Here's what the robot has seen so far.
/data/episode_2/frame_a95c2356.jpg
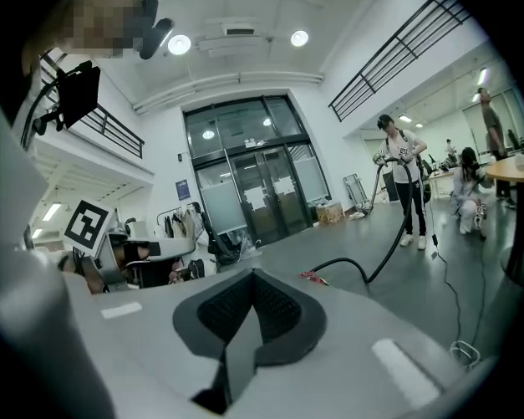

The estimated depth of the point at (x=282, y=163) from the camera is 3.37 metres.
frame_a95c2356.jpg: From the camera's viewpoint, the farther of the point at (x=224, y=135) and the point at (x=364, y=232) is the point at (x=224, y=135).
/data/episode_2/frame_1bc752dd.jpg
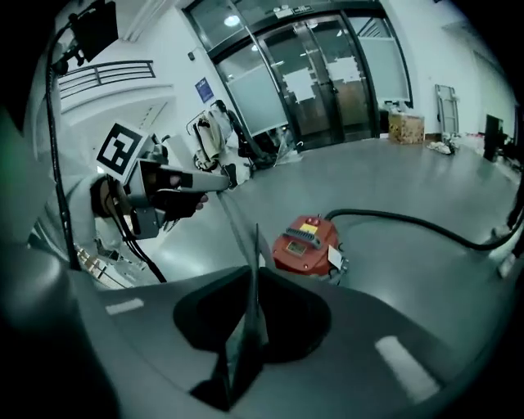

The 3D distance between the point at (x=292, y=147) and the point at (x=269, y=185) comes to 1.11 metres.
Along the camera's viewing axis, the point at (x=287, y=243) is 0.42 metres out.
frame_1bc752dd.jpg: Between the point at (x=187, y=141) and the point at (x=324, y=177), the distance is 3.00 metres.
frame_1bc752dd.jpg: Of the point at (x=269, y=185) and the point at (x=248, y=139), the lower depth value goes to the point at (x=269, y=185).
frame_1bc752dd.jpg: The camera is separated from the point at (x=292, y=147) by 2.29 metres.
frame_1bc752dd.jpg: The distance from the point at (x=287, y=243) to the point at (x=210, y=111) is 2.34 metres.
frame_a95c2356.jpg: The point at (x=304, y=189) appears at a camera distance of 3.51 metres.
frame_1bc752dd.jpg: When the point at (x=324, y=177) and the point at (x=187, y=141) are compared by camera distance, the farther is the point at (x=187, y=141).
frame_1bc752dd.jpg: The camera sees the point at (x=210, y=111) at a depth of 1.70 metres.
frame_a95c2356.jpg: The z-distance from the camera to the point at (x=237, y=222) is 3.12 metres.
